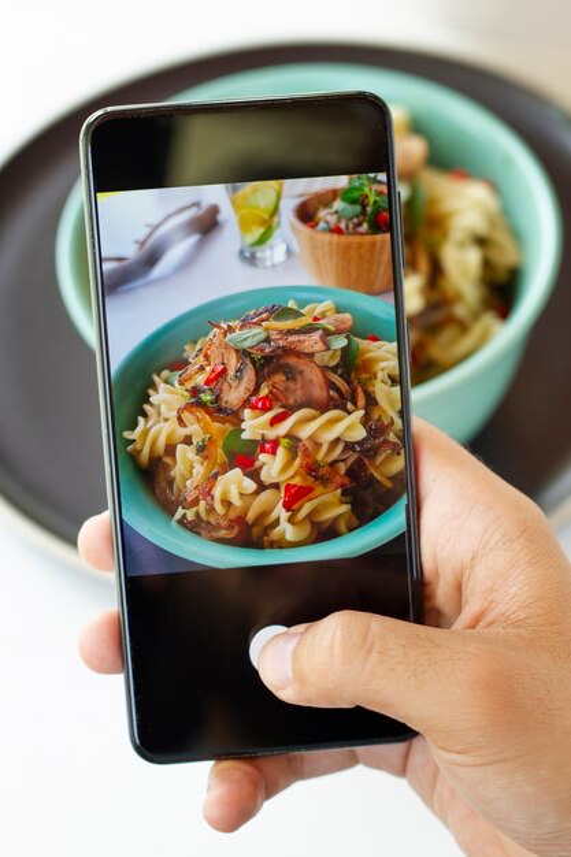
The 3D distance between the surface at (531, 245) and the smartphone at (251, 404) comes to 162 mm.
The scene depth at the smartphone at (251, 404) is 372 mm.
The surface at (17, 735) lies at roughly 462 mm from the camera.
Looking at the surface at (362, 522) and the surface at (531, 245), the camera sits closer to the surface at (362, 522).
